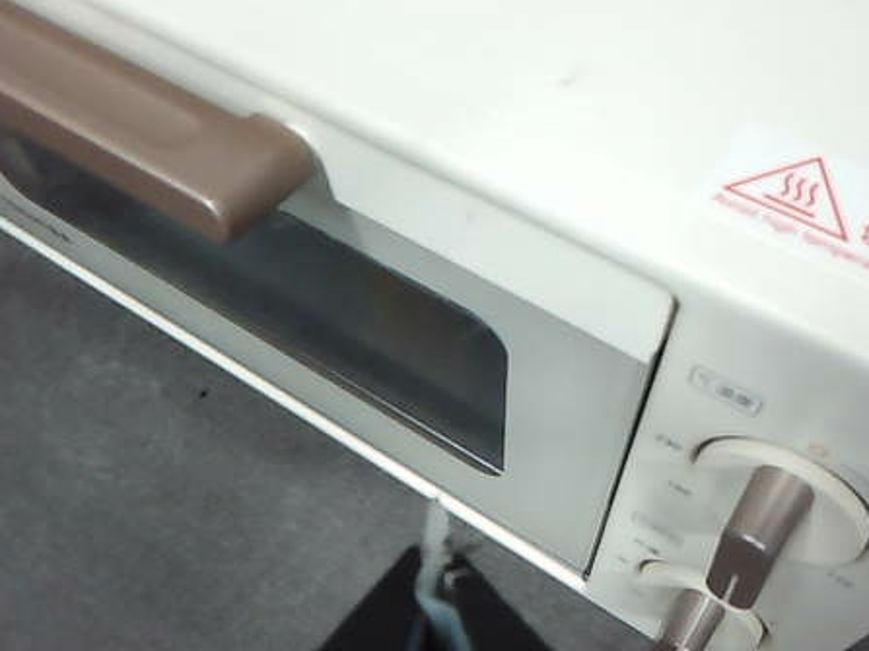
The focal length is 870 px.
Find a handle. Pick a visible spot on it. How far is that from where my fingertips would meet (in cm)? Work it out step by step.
Where the fingertips would meet: pixel (434, 568), depth ≈ 13.4 cm
Handle: pixel (210, 168), depth ≈ 17.2 cm
Forward = object depth − fingertip depth = 17.2 − 13.4 = 3.8 cm
Right of the fingertips ≈ -4.4 cm
Down from the fingertips ≈ -7.1 cm
Straight-line distance = √(forward² + right² + down²) = √(3.8² + (-4.4)² + (-7.1)²) = 9.2 cm
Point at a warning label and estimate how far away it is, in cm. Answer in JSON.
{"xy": [780, 189], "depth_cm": 14.9}
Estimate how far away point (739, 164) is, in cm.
15.2
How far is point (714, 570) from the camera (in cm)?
17.2
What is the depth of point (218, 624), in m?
0.317
